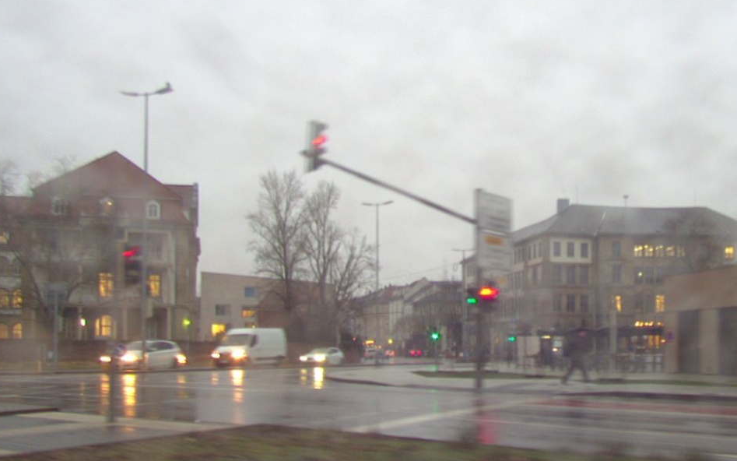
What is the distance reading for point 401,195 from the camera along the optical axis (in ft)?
70.2

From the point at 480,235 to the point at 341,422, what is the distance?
37.5 feet

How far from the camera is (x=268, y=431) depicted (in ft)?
39.1

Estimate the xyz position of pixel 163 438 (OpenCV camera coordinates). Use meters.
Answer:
(-2.90, 2.89, 11.09)

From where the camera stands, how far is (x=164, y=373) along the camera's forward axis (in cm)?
3493

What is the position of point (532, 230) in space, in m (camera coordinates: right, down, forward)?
(5.22, 0.00, 24.39)

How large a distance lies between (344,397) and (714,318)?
65.3ft

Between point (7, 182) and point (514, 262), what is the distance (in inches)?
2526

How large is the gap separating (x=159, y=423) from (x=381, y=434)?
212 inches

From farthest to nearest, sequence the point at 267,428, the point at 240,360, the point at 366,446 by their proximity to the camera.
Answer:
the point at 240,360 > the point at 267,428 > the point at 366,446

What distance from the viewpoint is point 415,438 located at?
10691 mm

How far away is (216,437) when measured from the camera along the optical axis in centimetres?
1128

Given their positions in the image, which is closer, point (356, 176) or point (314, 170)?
point (314, 170)

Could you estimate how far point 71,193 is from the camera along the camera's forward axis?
79.0 m

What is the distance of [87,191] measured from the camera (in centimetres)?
7655

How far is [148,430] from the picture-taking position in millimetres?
13007

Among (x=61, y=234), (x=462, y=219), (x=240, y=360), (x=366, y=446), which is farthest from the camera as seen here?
(x=61, y=234)

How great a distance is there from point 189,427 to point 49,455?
397 cm

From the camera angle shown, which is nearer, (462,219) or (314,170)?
(314,170)

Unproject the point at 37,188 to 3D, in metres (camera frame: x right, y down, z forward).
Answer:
(-30.67, -3.59, 76.74)

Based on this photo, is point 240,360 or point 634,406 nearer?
point 634,406

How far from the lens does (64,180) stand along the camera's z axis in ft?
249

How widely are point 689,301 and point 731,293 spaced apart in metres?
2.86
